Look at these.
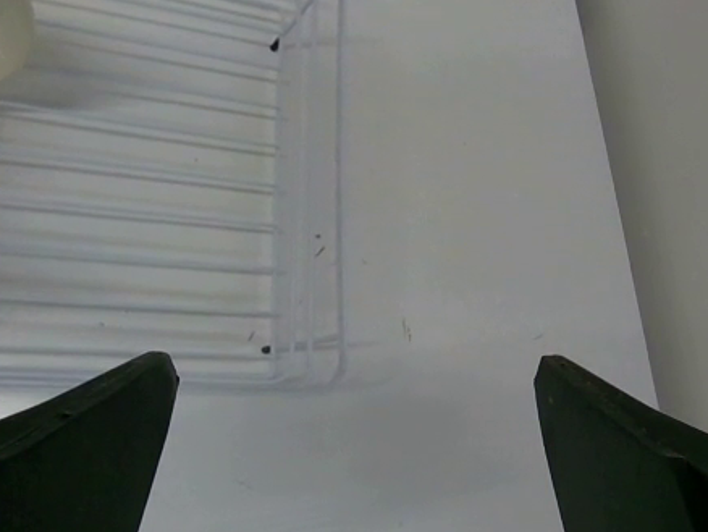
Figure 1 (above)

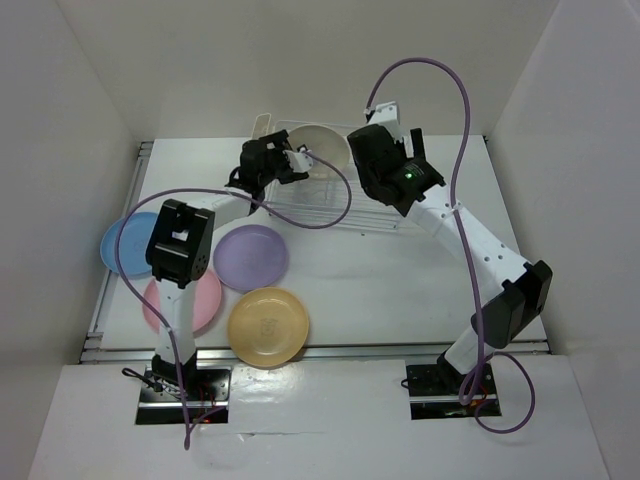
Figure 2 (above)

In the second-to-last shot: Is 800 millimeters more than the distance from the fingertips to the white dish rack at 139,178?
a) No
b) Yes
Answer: b
